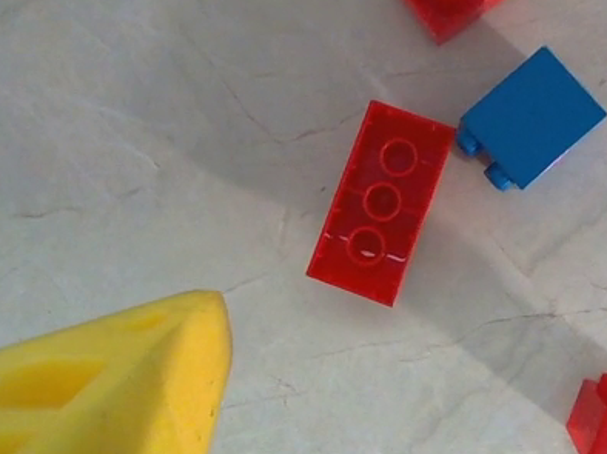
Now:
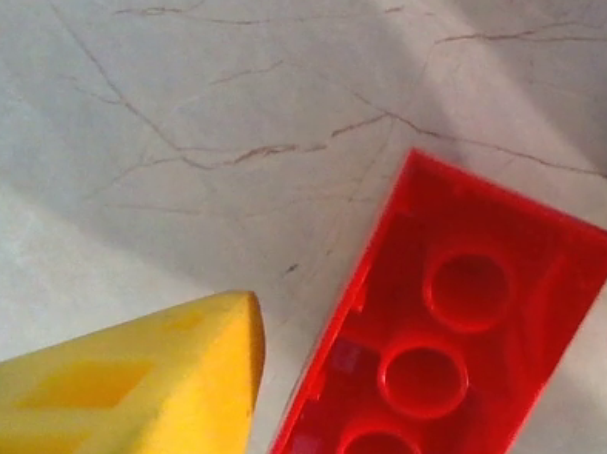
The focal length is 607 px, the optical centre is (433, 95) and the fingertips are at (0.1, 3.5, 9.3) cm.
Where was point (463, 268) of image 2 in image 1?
[395, 150]
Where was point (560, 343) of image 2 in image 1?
[435, 176]
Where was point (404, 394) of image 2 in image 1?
[375, 211]
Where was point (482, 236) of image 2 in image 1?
[401, 133]
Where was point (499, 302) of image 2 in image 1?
[411, 163]
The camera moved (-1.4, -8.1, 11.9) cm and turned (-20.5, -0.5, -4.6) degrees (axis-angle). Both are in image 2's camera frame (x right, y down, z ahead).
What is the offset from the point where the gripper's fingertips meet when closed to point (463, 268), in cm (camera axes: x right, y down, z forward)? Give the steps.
In image 1: (395, 150)
Lens distortion: small
With the camera's turn undone = (395, 150) rotated by (20.5, 0.5, 4.6) degrees = (404, -74)
Shift in y = -74 − 268 = -342 px
Pixels from centre = -74 − 95 = -169 px
Depth = (focal length × move down − pixels from centre × move ahead) ÷ shift = (607 × (-8.1) − (-169) × 11.9) ÷ (-342) = (-4916.7 − (-2011.1)) ÷ (-342) = -2905.6 ÷ (-342) = 8.5 cm
Right of the camera = (x − centre x) × depth ÷ focal length = (463 − 433) × 8.5 ÷ 607 = 0.4 cm
Down from the camera = (y − centre y) × depth ÷ focal length = (268 − 95) × 8.5 ÷ 607 = 2.4 cm
Offset = (right, down, depth) − fingertips = (0.4, 2.4, 8.5) − (0.1, 3.5, 9.3) = (0.3, -1.1, -0.8) cm
Between the fingers? maybe
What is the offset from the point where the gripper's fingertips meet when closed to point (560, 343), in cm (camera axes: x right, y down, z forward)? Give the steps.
In image 1: (435, 176)
Lens distortion: small
With the camera's turn undone = (435, 176) rotated by (20.5, 0.5, 4.6) degrees = (443, -44)
Shift in y = -44 − 343 = -387 px
Pixels from centre = -44 − 95 = -139 px
Depth = (focal length × move down − pixels from centre × move ahead) ÷ shift = (607 × (-8.1) − (-139) × 11.9) ÷ (-387) = (-4916.7 − (-1654.1)) ÷ (-387) = -3262.6 ÷ (-387) = 8.4 cm
Right of the camera = (x − centre x) × depth ÷ focal length = (560 − 433) × 8.4 ÷ 607 = 1.8 cm
Down from the camera = (y − centre y) × depth ÷ focal length = (343 − 95) × 8.4 ÷ 607 = 3.4 cm
Offset = (right, down, depth) − fingertips = (1.8, 3.4, 8.4) − (0.1, 3.5, 9.3) = (1.7, -0.1, -0.9) cm
Between the fingers? yes
